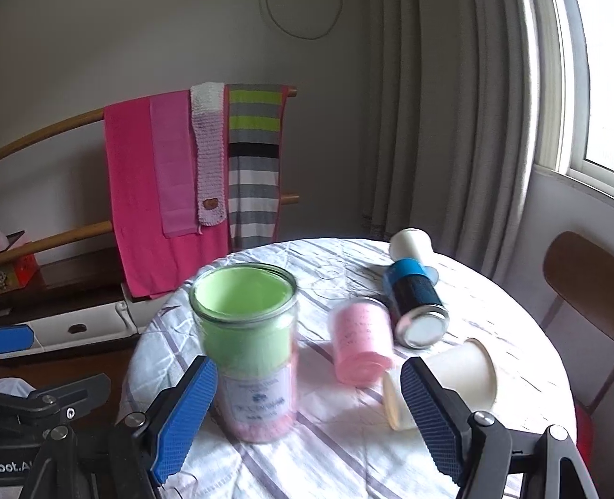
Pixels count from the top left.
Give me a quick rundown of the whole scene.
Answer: A round table with a pale striped cloth holds a tall jar, a can and several cups, with the two blue-padded gripper fingers reaching in from the bottom. Behind it, towels hang on a wooden rack against a plain wall. Grey curtains, a bright window and part of a wooden chair are on the right.
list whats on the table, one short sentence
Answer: There's a tall clear jar with green and pink inside, a pink cup, a blue-and-black can and two whitish cups.
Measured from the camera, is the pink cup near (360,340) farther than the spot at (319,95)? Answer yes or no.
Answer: No.
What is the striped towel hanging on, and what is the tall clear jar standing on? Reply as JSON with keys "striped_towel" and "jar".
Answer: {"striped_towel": "on a wooden rack", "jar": "on the round table"}
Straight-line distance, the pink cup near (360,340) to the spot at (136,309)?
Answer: 117.1 centimeters.
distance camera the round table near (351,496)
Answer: 14.8 centimeters.
